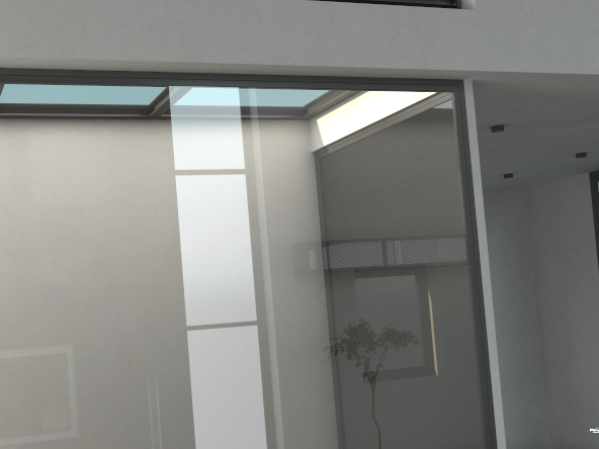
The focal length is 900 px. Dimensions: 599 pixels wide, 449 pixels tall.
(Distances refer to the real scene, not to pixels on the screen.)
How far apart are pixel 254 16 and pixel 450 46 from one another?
1.00 m

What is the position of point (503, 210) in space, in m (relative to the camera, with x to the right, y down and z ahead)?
(2.05, -0.13, 9.20)

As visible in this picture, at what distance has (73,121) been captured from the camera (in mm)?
3750

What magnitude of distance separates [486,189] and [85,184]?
6.08 metres

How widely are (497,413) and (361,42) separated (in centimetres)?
190

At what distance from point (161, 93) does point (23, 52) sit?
0.63 meters

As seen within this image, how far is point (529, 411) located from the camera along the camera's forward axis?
904 cm

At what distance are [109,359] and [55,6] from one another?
1.46 meters

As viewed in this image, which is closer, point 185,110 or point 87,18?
point 87,18

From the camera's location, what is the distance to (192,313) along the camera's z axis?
3855 mm

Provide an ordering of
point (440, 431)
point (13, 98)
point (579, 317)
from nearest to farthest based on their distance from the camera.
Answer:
point (13, 98)
point (440, 431)
point (579, 317)

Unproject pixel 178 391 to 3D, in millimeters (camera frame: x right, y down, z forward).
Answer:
(-517, 716, 3785)

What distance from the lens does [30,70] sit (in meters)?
3.70

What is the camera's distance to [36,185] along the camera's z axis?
3652mm

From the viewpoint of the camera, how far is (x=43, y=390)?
356 cm

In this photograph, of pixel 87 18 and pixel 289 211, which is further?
pixel 289 211

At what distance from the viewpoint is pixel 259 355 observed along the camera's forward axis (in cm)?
396

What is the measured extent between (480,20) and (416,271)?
4.13 feet

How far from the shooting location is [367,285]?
4.22m

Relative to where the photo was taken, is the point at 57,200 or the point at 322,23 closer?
the point at 57,200

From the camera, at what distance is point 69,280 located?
3.66m

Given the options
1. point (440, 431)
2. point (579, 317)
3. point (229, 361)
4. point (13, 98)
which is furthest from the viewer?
point (579, 317)

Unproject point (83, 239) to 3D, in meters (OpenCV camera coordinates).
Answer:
(-0.90, 0.06, 3.70)
